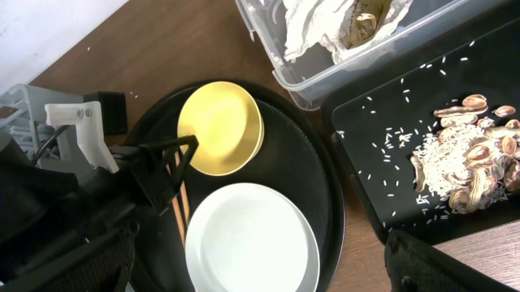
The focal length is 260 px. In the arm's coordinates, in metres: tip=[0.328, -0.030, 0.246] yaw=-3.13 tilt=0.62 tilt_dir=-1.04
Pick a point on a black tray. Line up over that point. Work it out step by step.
Black tray: pixel (291, 167)
Going straight down, the gripper lands at: (325, 192)
Gap right in the image ≈ -0.044 m
Gap up in the image ≈ 0.031 m
Image right, in the arm's axes = (cos(yaw), sin(yaw)) = (cos(-3.13), sin(-3.13)) = (-1.000, -0.012)
Image up, in the arm's axes = (-sin(yaw), cos(yaw)) = (0.012, -1.000)
Move = gap right · image right + gap up · image up = -0.044 · (-1.000, -0.012) + 0.031 · (0.012, -1.000) = (0.044, -0.030) m
New position = tip + move = (0.328, -0.030) + (0.044, -0.030) = (0.372, -0.060) m
Distance to move = √(0.044² + (-0.030)²) = 0.053 m
Lined up before the move (within 0.02 m)? 0.053 ≥ 0.02, so no
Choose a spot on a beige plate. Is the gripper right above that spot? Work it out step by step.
Beige plate: pixel (219, 118)
Going straight down, the gripper lands at: (325, 192)
Gap right in the image ≈ -0.147 m
Gap up in the image ≈ 0.102 m
Image right, in the arm's axes = (cos(yaw), sin(yaw)) = (cos(-3.13), sin(-3.13)) = (-1.000, -0.012)
Image up, in the arm's axes = (-sin(yaw), cos(yaw)) = (0.012, -1.000)
Move = gap right · image right + gap up · image up = -0.147 · (-1.000, -0.012) + 0.102 · (0.012, -1.000) = (0.148, -0.100) m
New position = tip + move = (0.328, -0.030) + (0.148, -0.100) = (0.476, -0.130) m
Distance to move = √(0.148² + (-0.100)²) = 0.179 m
Lined up (within 0.02 m)? 0.179 ≥ 0.02, so no
